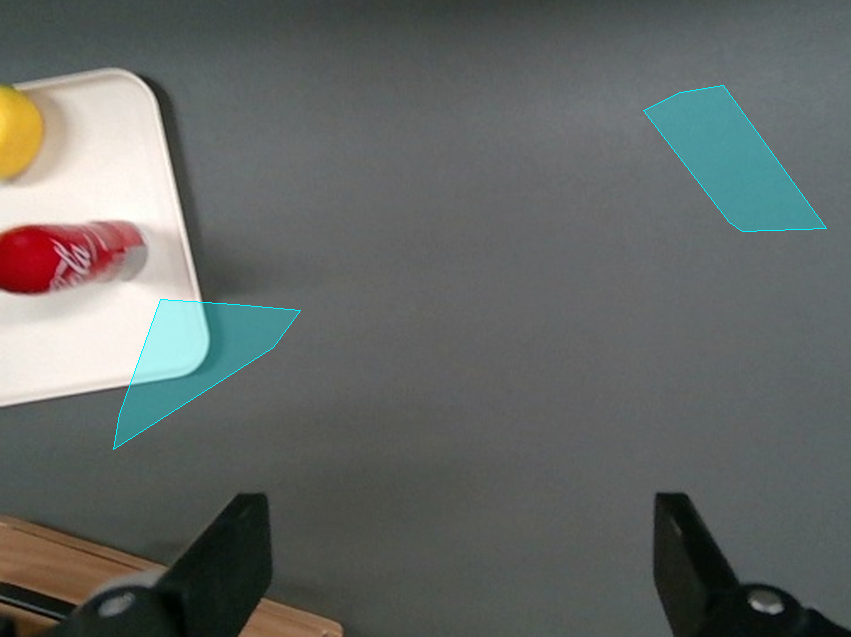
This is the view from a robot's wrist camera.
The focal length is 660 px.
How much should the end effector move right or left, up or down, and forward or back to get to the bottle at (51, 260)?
286 millimetres left; 31 millimetres up; 279 millimetres forward
